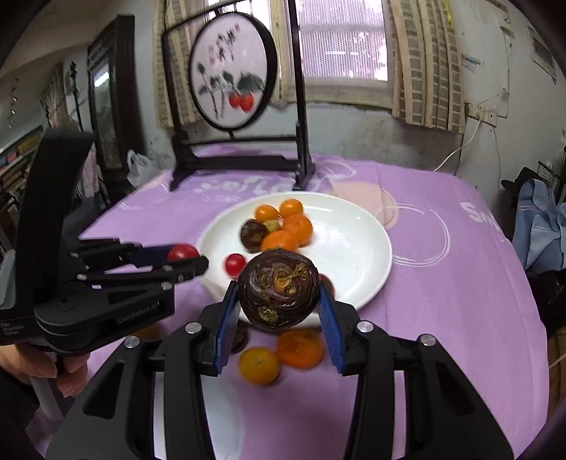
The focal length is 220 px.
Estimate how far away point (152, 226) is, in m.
0.386
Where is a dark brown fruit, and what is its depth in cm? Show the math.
Position in the image: (278, 283)
Endpoints: (242, 309), (315, 268)
Size in pixels = sqrt((315 - 242)^2 + (309 - 268)^2) = 84 px
True size ≈ 4.4 cm
Distance = focal length * true size / size in pixels = 220 * 4.4 / 84 = 11.5 cm
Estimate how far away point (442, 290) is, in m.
0.211
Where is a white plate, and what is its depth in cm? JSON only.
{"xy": [348, 248], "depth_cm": 29.4}
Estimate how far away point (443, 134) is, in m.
0.735
